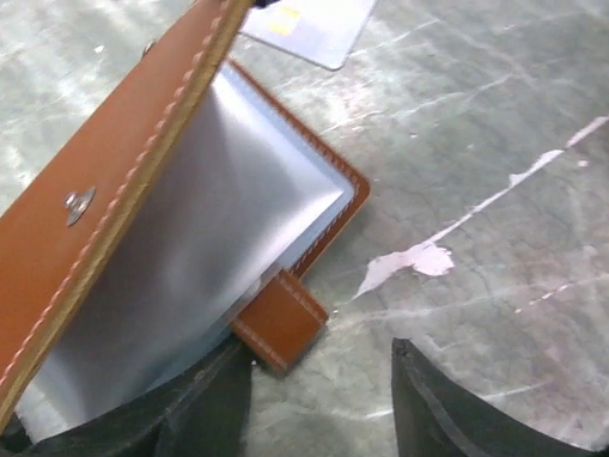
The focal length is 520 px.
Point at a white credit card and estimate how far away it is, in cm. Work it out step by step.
Pixel: (311, 29)
Endpoints: (247, 35), (358, 35)
Span in pixels = 358 - 247 = 111 px
Physical span ~ 4.0 cm
Depth = focal length * physical span / span in pixels = 520 * 4.0 / 111 = 18.7 cm
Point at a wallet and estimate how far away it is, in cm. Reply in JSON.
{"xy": [146, 256], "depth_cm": 13.8}
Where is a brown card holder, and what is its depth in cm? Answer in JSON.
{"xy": [8, 299], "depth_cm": 10.0}
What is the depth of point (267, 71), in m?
0.182
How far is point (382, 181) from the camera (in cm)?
17.3
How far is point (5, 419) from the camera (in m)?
0.087
